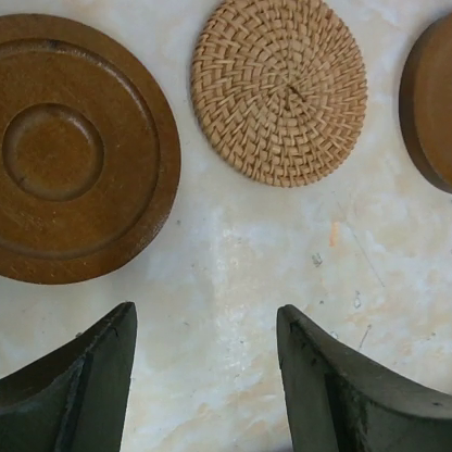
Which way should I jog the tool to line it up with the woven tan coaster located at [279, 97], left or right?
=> right
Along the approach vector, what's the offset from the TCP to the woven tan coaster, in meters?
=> 0.117
